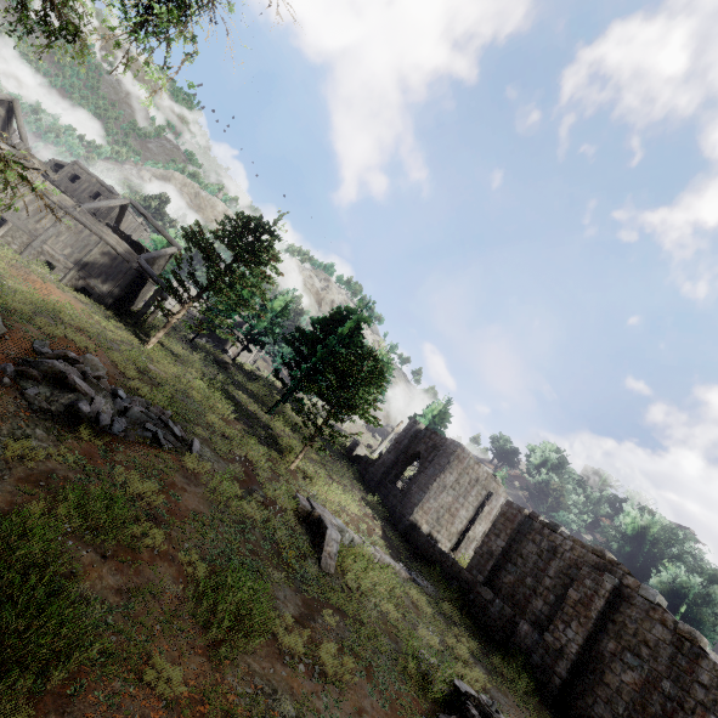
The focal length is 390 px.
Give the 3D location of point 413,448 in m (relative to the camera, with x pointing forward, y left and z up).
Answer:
(28.91, -4.04, -6.65)

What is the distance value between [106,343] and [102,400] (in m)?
6.42

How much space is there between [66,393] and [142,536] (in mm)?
5154

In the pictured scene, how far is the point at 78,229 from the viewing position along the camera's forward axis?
24.4 m

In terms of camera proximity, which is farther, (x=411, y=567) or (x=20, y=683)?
(x=411, y=567)

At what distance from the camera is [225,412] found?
2054 cm

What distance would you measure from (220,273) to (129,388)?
8355 millimetres

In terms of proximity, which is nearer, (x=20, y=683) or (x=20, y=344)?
(x=20, y=683)

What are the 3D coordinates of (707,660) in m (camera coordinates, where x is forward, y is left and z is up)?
(12.70, -11.22, -9.70)

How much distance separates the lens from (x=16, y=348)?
37.1ft

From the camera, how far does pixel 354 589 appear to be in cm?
1344

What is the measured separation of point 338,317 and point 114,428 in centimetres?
2007

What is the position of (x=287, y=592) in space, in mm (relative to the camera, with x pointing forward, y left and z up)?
(10994, 1997, -6493)

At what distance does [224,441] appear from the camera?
54.0 ft

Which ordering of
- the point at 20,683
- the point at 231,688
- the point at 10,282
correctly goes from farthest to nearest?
the point at 10,282, the point at 231,688, the point at 20,683

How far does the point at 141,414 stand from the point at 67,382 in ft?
8.13

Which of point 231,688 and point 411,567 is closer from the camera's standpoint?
point 231,688

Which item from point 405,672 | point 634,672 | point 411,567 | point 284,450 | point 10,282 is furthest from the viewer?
point 284,450

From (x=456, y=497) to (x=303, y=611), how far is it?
18084 mm

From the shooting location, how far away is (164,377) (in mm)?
19101

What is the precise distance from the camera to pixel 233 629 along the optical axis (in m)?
8.42

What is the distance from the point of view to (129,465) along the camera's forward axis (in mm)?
10781

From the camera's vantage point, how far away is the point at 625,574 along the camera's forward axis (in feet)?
51.6
